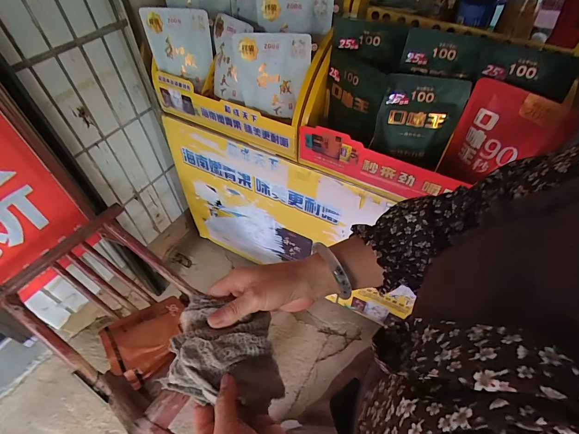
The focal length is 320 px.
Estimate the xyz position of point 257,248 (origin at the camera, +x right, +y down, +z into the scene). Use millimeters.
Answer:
(-119, 116, 1186)

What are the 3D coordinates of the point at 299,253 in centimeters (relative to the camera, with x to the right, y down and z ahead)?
(3.3, 12.2, 106.8)

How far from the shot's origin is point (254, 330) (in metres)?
0.333

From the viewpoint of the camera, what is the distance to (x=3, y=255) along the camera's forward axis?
798 millimetres

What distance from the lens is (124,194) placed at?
1.025 meters

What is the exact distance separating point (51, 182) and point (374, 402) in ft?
3.055

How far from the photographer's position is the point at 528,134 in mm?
524

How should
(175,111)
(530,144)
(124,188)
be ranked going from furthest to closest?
1. (124,188)
2. (175,111)
3. (530,144)

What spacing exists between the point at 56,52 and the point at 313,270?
0.781 m

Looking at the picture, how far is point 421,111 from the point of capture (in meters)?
0.599

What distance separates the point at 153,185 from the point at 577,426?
1169 millimetres

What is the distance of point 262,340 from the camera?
332mm

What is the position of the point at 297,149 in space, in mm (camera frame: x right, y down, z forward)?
(18, -160, 759)

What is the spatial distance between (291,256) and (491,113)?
72.3 centimetres

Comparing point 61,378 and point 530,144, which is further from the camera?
point 61,378

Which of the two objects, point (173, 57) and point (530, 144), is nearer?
point (530, 144)

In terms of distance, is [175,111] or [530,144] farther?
[175,111]

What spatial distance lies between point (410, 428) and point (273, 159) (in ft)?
2.402

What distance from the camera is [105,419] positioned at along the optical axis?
1025 mm

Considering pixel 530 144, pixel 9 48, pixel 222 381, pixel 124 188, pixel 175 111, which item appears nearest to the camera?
pixel 222 381

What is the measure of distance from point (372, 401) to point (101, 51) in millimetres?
933

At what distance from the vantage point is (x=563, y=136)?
19.38 inches

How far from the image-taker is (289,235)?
3.365ft
